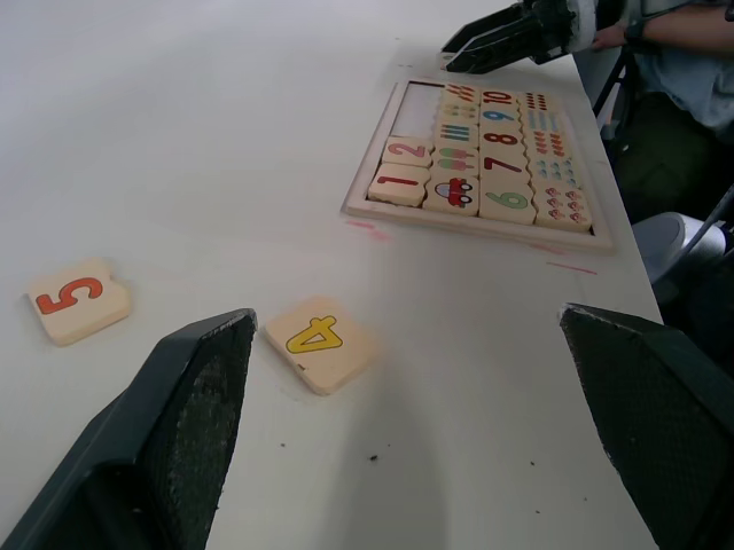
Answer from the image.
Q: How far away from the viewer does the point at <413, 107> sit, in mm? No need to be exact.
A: 325 millimetres
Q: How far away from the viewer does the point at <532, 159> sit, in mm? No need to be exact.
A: 264 millimetres
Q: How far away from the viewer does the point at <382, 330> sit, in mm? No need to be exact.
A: 169 millimetres
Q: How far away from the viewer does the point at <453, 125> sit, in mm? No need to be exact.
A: 296 millimetres
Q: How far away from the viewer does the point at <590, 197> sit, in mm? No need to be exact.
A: 239 millimetres
